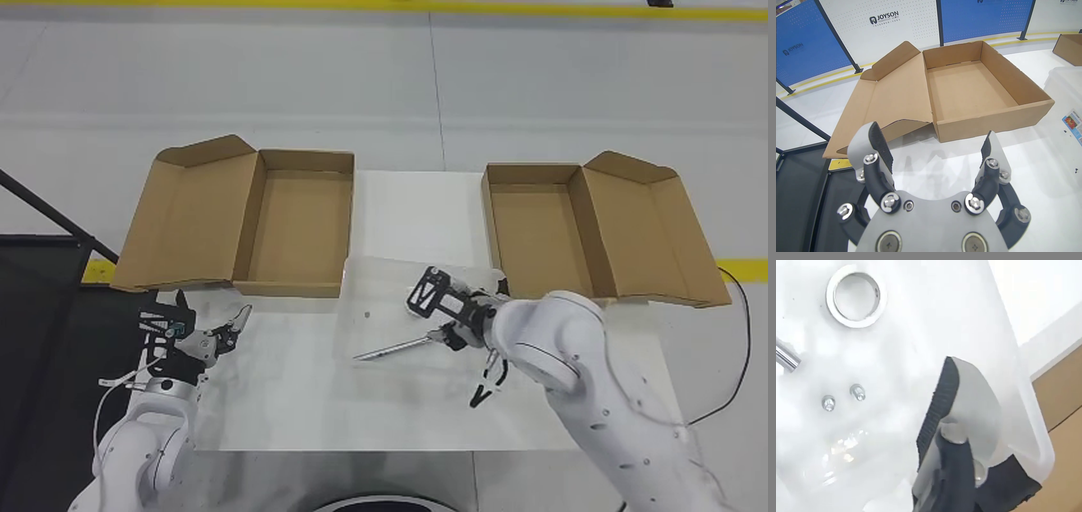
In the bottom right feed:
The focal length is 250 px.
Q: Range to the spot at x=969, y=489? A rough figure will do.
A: about 8 cm
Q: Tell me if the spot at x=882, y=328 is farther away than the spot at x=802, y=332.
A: yep
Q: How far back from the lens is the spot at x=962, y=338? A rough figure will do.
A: about 26 cm
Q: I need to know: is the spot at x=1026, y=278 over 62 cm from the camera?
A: nope
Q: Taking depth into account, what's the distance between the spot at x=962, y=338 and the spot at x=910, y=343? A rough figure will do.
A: about 5 cm
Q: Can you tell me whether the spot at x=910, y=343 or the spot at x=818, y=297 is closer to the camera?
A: the spot at x=818, y=297
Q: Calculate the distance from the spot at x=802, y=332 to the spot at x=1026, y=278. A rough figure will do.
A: about 23 cm
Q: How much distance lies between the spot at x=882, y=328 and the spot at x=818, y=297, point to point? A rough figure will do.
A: about 6 cm
